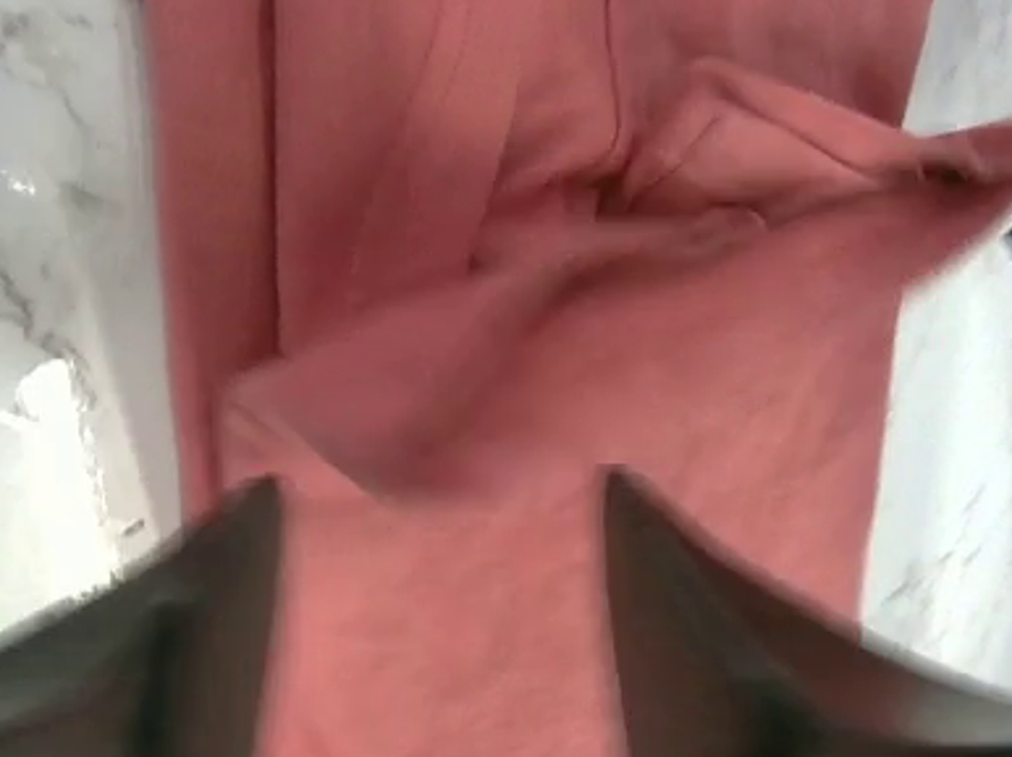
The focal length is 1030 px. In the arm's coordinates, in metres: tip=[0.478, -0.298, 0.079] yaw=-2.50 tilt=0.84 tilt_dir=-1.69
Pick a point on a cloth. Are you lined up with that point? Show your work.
Cloth: at (546, 189)
Spot straight below the gripper: (316, 425)
Error right in the picture ≈ 0.060 m
Error up in the picture ≈ 0.033 m
Picture right, in the arm's axes = (cos(yaw), sin(yaw)) = (cos(-2.50), sin(-2.50)) = (-0.801, -0.598)
Picture up, in the arm's axes = (-sin(yaw), cos(yaw)) = (0.598, -0.801)
Move = error right × picture right + error up × picture up = 0.060 × (-0.801, -0.598) + 0.033 × (0.598, -0.801) = (-0.028, -0.062) m
Goal = tip + move = (0.478, -0.298) + (-0.028, -0.062) = (0.450, -0.360) m
Length of the move = √((-0.028)² + (-0.062)²) = 0.068 m
Lined up (within 0.02 m)? 0.068 ≥ 0.02, so no
